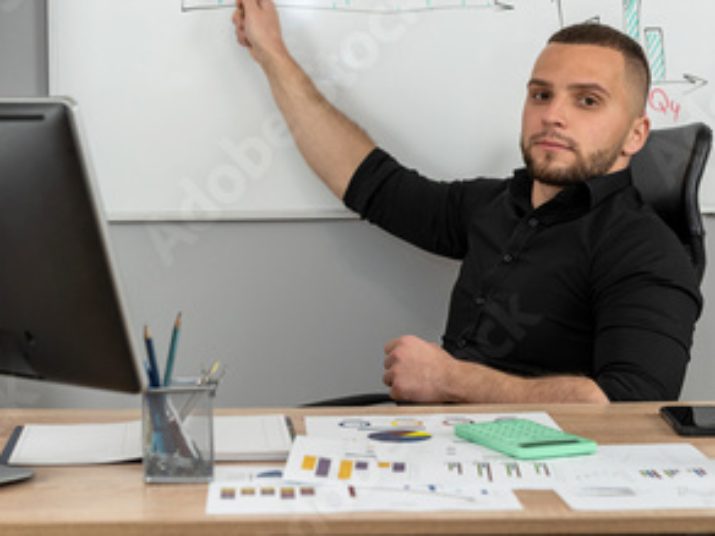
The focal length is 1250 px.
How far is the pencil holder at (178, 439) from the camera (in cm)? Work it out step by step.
Opposite edges: (178, 382), (178, 483)
True size across the view ≈ 12.0 cm
Size in pixels = 483 − 382 = 101 px
Distance = focal length × true size ÷ size in pixels = 1250 × 12.0 ÷ 101 = 148.5 cm
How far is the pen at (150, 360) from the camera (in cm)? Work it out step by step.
Opposite edges: (143, 326), (156, 387)
True size across the view ≈ 7.6 cm
Size in pixels = √((156 − 143)² + (387 − 326)²) = 62 px
Distance = focal length × true size ÷ size in pixels = 1250 × 7.6 ÷ 62 = 153.2 cm
